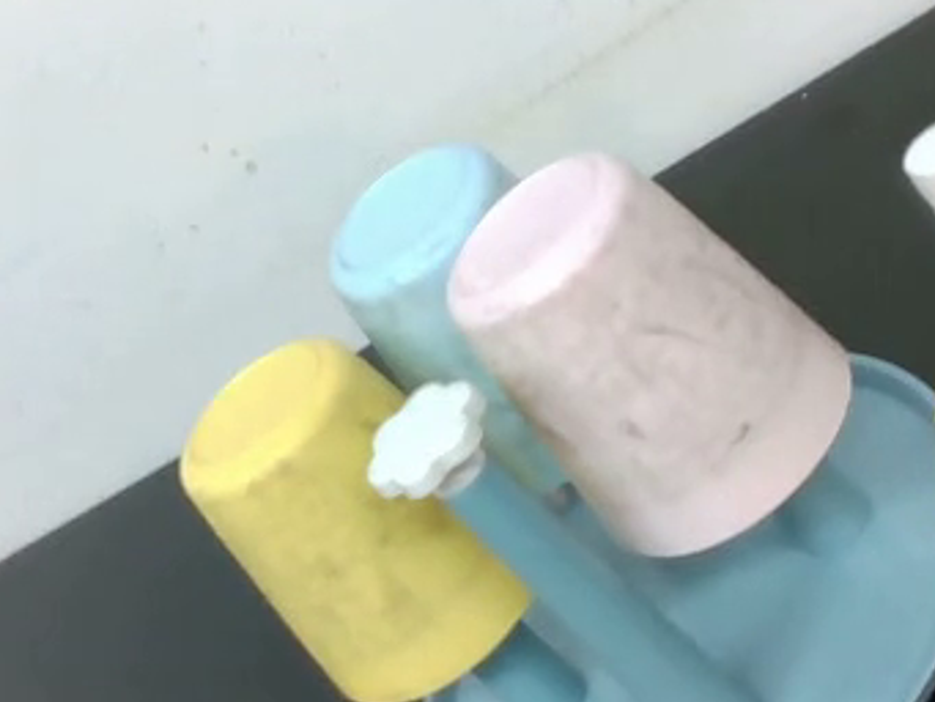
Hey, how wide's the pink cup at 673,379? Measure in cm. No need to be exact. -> 6
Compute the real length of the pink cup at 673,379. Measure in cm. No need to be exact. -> 9
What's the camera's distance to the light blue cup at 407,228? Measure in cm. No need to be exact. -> 41
